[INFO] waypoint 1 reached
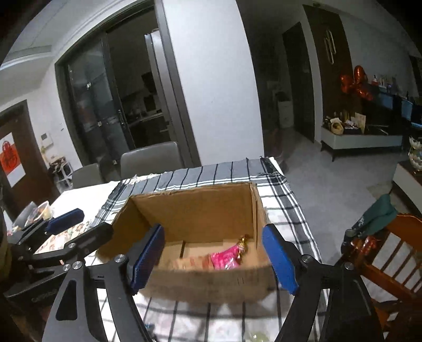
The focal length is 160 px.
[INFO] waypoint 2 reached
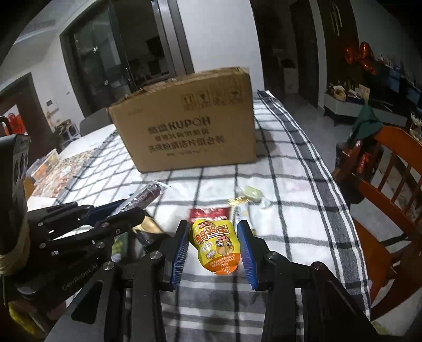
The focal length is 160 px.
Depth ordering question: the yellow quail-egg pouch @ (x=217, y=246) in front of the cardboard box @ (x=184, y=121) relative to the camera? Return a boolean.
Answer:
true
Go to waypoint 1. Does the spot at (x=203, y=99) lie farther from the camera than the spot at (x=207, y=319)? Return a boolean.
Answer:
true
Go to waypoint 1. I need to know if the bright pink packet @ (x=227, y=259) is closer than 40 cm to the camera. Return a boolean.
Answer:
true
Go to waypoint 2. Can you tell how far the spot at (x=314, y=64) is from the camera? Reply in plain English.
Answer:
171.7 cm from the camera.
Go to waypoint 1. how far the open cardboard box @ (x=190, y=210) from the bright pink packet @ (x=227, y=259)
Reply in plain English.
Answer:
I'd say 11.6 cm.
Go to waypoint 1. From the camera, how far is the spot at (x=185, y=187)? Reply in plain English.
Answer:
Depth: 56.4 cm.
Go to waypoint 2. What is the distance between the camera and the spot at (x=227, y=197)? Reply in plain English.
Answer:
23.1 cm, roughly.
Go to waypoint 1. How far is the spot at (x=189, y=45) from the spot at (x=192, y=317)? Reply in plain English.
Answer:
That's roughly 151.0 cm.
